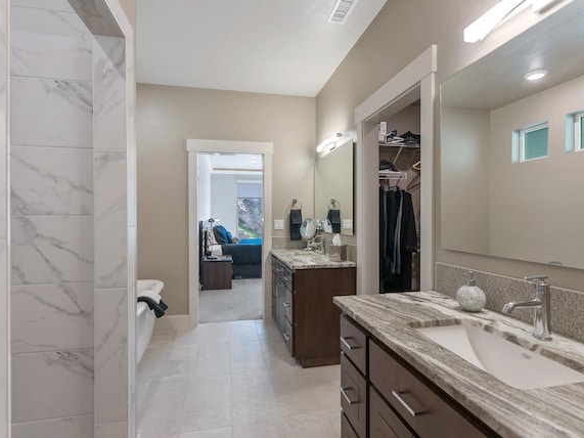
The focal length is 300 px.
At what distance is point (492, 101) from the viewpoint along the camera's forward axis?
1.32 m

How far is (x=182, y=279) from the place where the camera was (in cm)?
346

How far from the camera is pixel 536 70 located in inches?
44.9

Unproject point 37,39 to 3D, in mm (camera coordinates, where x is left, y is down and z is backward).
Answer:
(1037, -730, -1168)

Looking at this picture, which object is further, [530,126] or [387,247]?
[387,247]

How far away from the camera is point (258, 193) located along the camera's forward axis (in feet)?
30.2

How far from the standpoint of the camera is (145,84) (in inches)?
132

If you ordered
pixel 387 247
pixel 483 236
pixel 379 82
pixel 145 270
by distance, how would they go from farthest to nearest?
pixel 145 270, pixel 387 247, pixel 379 82, pixel 483 236

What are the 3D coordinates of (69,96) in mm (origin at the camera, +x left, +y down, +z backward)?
(936, -513, -1209)

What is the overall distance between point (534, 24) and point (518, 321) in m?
1.11

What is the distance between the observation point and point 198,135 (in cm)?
350

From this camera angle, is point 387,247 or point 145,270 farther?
point 145,270

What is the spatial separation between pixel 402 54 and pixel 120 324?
220 centimetres

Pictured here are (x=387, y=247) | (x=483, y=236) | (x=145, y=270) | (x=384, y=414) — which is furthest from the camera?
(x=145, y=270)

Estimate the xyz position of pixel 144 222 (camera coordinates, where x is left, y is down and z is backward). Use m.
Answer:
(1.70, 0.04, -3.36)

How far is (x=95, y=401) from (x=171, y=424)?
82 cm

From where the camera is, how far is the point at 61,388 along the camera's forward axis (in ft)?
3.96

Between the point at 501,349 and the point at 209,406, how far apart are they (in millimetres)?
1820

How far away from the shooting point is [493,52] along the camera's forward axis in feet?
4.20

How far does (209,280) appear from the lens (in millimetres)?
5113

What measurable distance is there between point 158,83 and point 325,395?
357cm

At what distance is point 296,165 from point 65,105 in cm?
276

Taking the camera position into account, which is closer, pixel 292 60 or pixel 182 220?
pixel 292 60
